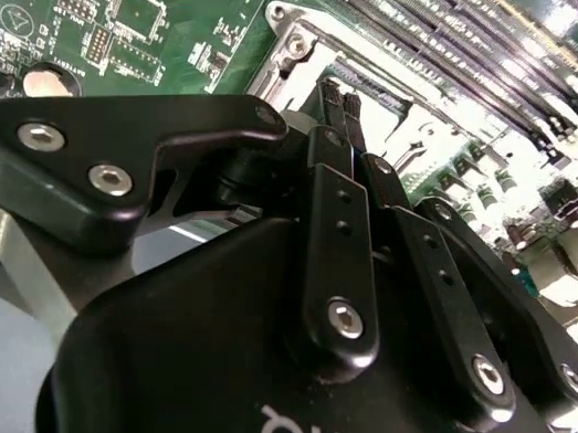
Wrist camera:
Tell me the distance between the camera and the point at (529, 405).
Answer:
86 millimeters.
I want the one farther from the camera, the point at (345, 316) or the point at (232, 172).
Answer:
The point at (232, 172).
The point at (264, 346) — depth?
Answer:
68 millimeters.
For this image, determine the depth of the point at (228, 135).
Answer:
104 millimeters.
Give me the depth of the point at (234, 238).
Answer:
85 millimeters.
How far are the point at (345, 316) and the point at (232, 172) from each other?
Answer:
56 millimeters.
